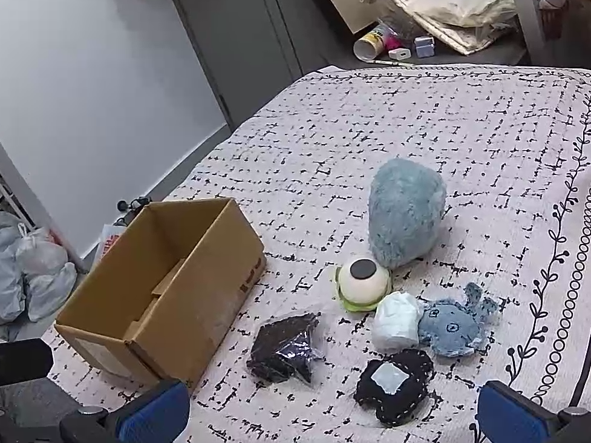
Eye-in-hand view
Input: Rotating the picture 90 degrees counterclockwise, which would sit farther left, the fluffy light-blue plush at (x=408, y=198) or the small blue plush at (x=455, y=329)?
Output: the fluffy light-blue plush
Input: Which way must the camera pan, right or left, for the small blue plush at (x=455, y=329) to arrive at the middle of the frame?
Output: right
